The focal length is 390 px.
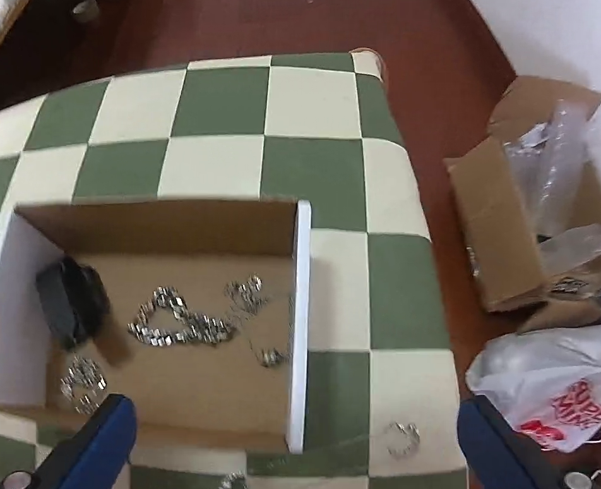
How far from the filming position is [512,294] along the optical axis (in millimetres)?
568

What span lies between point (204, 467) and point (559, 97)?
754mm

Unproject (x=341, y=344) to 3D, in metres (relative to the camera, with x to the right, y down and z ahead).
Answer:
(0.026, 0.061, 0.234)

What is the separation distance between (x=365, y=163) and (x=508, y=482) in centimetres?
24.4

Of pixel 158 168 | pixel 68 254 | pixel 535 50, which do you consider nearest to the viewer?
pixel 68 254

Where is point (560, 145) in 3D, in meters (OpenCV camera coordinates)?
(0.488, -0.201, 0.603)

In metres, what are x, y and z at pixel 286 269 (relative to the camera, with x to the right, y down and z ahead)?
(-0.009, 0.016, 0.249)

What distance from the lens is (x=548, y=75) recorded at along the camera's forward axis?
73.7 centimetres

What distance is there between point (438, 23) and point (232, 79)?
1.055m

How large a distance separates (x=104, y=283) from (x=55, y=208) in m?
0.068

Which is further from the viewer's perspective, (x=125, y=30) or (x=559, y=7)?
(x=125, y=30)

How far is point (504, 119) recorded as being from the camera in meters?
0.627

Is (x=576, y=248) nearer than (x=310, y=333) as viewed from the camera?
No

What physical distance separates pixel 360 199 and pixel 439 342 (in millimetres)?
111

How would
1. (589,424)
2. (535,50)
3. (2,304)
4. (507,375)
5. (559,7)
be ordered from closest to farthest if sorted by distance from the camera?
(2,304) → (589,424) → (507,375) → (559,7) → (535,50)

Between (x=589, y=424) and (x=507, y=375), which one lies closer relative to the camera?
(x=589, y=424)

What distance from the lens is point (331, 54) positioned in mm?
332

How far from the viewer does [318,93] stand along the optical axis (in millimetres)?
311

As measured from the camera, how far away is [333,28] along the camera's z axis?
991mm

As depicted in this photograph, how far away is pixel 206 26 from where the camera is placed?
0.980 metres

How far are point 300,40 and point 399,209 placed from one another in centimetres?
87.8

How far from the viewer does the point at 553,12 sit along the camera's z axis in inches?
25.56

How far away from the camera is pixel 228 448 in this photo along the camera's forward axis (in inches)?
5.75
